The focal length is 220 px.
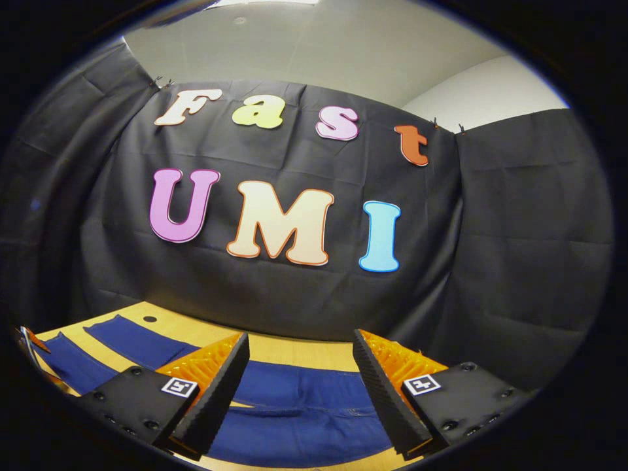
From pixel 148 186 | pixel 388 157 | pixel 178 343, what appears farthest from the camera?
pixel 388 157

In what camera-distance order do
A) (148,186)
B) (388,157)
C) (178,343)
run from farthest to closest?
(388,157)
(148,186)
(178,343)

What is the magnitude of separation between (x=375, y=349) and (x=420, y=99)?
256.5 cm

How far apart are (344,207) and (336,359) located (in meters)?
0.63

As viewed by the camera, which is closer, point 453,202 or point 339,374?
point 339,374

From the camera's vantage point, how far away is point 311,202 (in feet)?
2.42

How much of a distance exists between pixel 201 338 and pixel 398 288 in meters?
0.78

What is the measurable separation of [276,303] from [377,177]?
2.248 ft

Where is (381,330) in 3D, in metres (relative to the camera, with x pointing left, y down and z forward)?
(-0.305, 0.470, 0.806)

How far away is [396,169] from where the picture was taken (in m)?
0.84

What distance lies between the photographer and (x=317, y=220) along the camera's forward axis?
0.73 meters

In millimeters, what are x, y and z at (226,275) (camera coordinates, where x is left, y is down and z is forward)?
(307, 159, 674)

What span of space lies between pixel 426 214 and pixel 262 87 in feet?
3.48

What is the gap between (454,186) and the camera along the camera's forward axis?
90.6 centimetres

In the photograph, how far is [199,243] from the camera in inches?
26.29

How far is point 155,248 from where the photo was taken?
64.0 cm

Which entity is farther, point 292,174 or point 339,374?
point 292,174

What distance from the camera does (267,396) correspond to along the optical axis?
0.33 metres

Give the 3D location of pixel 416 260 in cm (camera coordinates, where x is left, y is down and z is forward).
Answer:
(-43.4, 11.8, 80.5)

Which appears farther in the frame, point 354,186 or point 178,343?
point 354,186

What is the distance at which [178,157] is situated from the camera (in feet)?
2.15

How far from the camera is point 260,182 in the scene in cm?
71.7

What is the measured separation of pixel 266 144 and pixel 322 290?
0.67 metres
